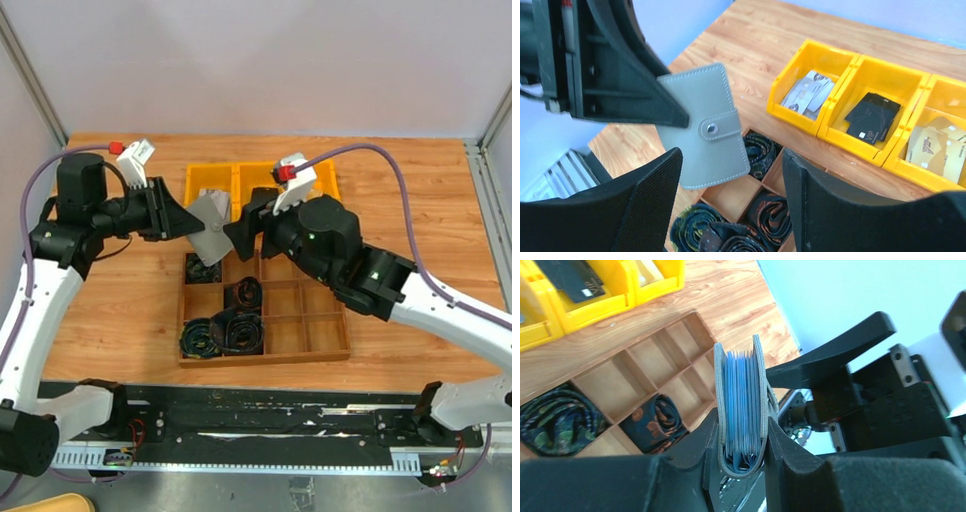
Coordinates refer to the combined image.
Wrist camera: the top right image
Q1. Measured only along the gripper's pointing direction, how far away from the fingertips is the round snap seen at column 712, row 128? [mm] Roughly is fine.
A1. 44 mm.

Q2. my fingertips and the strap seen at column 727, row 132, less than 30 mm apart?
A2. Nope.

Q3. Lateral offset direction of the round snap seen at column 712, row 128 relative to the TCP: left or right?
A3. Left.

